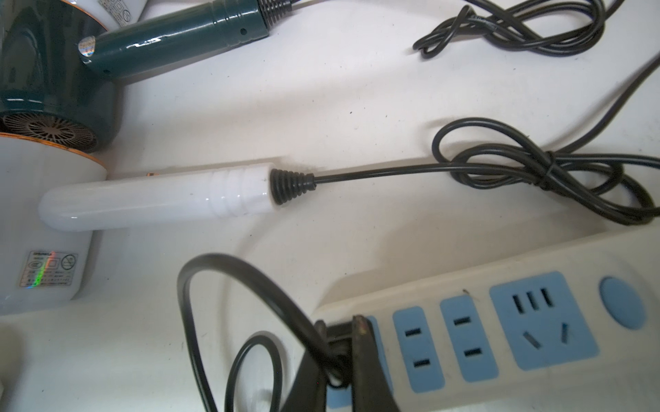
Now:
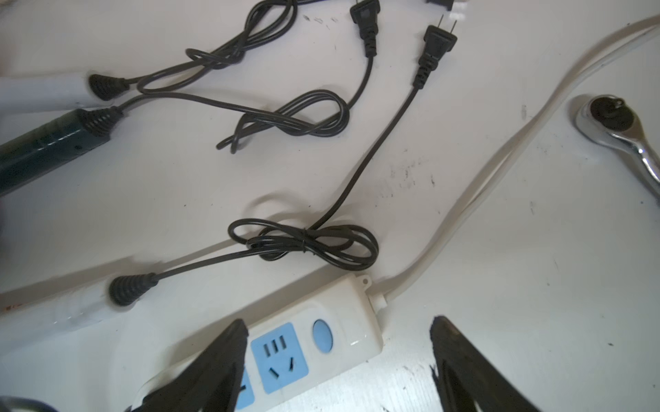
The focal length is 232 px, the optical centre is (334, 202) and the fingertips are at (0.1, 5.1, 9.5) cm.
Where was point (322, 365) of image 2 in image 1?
[625, 346]
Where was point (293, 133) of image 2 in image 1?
[509, 46]
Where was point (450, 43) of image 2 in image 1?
out of view
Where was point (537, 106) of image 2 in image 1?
out of view
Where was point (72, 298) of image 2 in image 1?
[230, 176]
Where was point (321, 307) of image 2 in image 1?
[614, 260]
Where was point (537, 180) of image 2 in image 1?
out of view
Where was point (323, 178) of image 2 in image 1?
[553, 105]
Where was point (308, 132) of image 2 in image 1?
[536, 45]
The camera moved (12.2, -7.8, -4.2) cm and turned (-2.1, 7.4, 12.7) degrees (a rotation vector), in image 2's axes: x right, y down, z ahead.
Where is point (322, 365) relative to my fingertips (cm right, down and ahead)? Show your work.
Match in image 1: (625, 346)
Lens distortion: small
Corrected for the turn = (625, 346) rotated by (2.1, -7.4, -12.7) degrees = (574, 262)
Shift in x = 574 − 322 = 252 px
Pixels from centre = 574 − 334 = 240 px
Depth = (focal length × move right − pixels from centre × move ahead) ÷ shift = (232 × 12.2 − 240 × (-4.2)) ÷ 252 = (2830.4 − (-1008)) ÷ 252 = 3838.4 ÷ 252 = 15.2 cm
Right of the camera ≈ -0.8 cm
Down from the camera ≈ 10.0 cm
From the fingertips = (right, down, depth) − fingertips = (-0.8, 10.0, 15.2) − (0.1, 5.1, 9.5) = (-0.9, 4.9, 5.7) cm
Is that point where the fingertips would close? no
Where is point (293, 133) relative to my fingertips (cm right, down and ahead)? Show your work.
Match in image 1: (509, 46)
Lens distortion: small
Corrected for the turn = (509, 46) rotated by (2.1, -7.4, -12.7) degrees = (434, 15)
Shift in x = 434 − 293 = 141 px
Pixels from centre = 434 − 334 = 100 px
Depth = (focal length × move right − pixels from centre × move ahead) ÷ shift = (232 × 12.2 − 100 × (-4.2)) ÷ 141 = (2830.4 − (-420)) ÷ 141 = 3250.4 ÷ 141 = 23.1 cm
Right of the camera ≈ -4.1 cm
Down from the camera ≈ -6.4 cm
From the fingertips = (right, down, depth) − fingertips = (-4.1, -6.4, 23.1) − (0.1, 5.1, 9.5) = (-4.2, -11.5, 13.6) cm
Is that point where the fingertips would close? no
